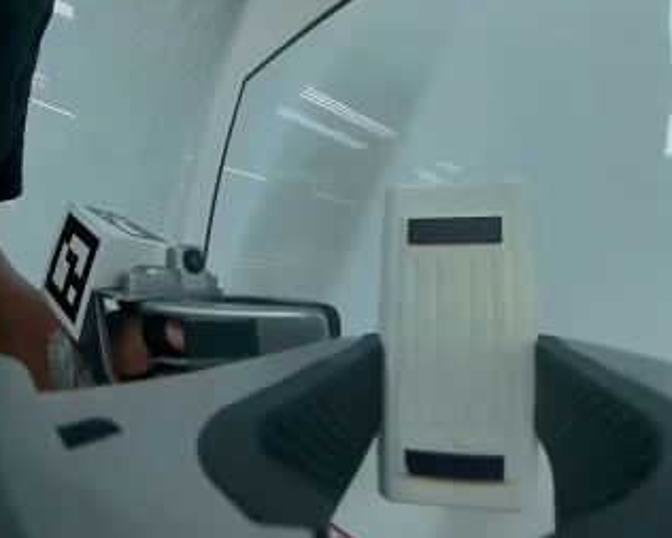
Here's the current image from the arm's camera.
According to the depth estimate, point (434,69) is 30.4 cm from the camera.
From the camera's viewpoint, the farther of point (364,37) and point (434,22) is point (364,37).
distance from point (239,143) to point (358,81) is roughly 42.1 cm
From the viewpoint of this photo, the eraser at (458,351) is 10.8 cm away.
